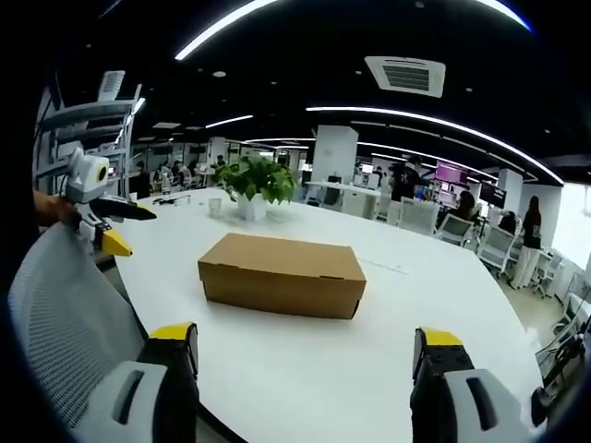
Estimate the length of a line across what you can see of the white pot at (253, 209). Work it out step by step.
Real size ≈ 13.2 cm
Edges: (238, 207), (266, 207)
Apparent size = 266 - 238 = 28 px
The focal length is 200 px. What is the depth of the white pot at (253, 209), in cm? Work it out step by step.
Distance = focal length * real size / apparent size = 200 * 13.2 / 28 = 94.3 cm
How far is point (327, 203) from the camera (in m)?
4.894
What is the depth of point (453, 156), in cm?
450.0
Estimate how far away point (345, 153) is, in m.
5.492
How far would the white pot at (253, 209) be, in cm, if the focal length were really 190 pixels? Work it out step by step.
Distance = focal length * real size / apparent size = 190 * 13.2 / 28 = 89.6 cm
